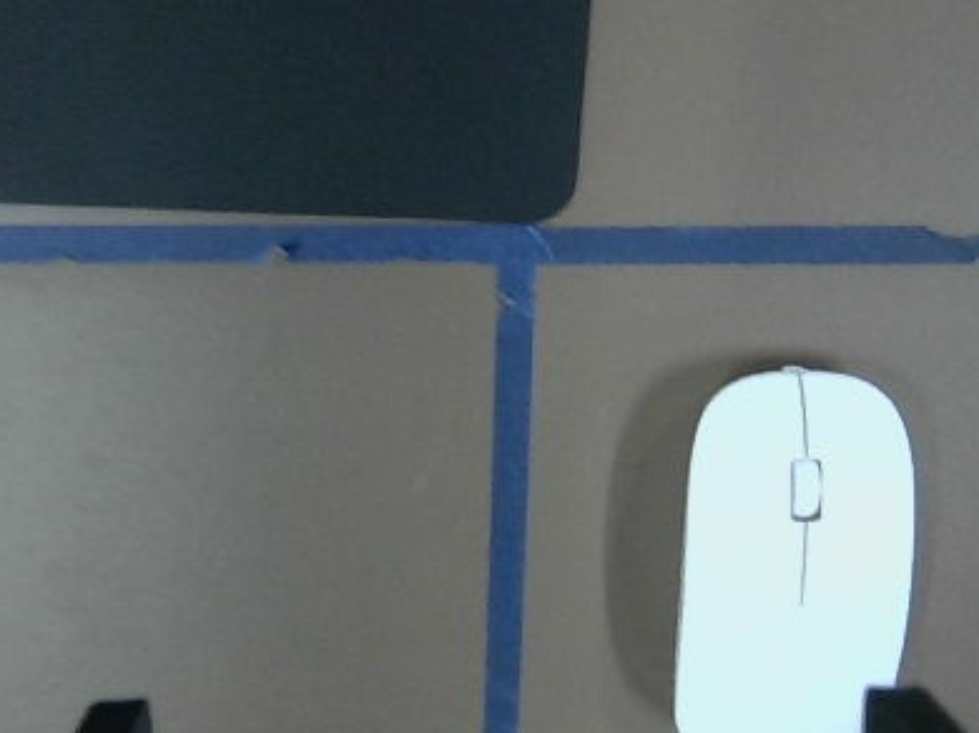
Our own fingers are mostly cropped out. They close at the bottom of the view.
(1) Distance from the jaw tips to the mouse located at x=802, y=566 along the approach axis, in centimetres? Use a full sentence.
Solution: The axial distance from the jaws to the mouse located at x=802, y=566 is 13.4 centimetres.
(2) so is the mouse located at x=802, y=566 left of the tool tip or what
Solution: no
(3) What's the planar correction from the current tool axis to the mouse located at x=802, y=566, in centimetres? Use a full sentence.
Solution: The in-plane displacement from the gripper axis to the mouse located at x=802, y=566 amounts to 8.6 centimetres right and 2.4 centimetres down.
